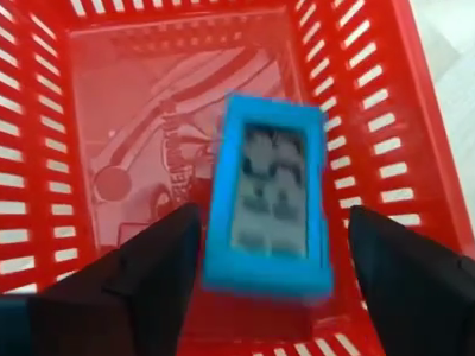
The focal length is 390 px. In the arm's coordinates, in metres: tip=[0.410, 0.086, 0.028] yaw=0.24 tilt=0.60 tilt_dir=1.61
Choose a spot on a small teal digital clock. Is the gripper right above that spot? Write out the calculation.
Small teal digital clock: pixel (264, 137)
Where the gripper would land: (270, 221)
Gap right in the image ≈ -0.001 m
Gap up in the image ≈ 0.026 m
Image right, in the arm's axes = (cos(yaw), sin(yaw)) = (cos(0.24), sin(0.24)) = (0.971, 0.238)
Image up, in the arm's axes = (-sin(yaw), cos(yaw)) = (-0.238, 0.971)
Move = gap right × image right + gap up × image up = -0.001 × (0.971, 0.238) + 0.026 × (-0.238, 0.971) = (-0.007, 0.025) m
Goal = tip + move = (0.410, 0.086) + (-0.007, 0.025) = (0.403, 0.111) m
Length of the move = √((-0.007)² + 0.025²) = 0.026 m
Lined up (within 0.02 m)? 0.026 ≥ 0.02, so no
